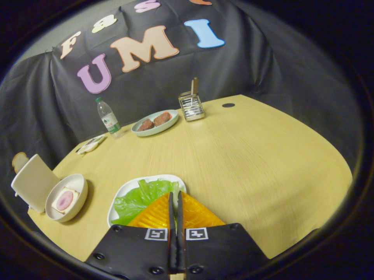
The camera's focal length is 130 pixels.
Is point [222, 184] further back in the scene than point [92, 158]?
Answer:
No
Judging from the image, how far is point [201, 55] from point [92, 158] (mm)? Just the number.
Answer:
879
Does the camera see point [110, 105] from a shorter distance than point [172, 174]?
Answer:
No
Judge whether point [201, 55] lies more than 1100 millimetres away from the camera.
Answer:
No
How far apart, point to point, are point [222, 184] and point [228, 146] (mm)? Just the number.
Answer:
116
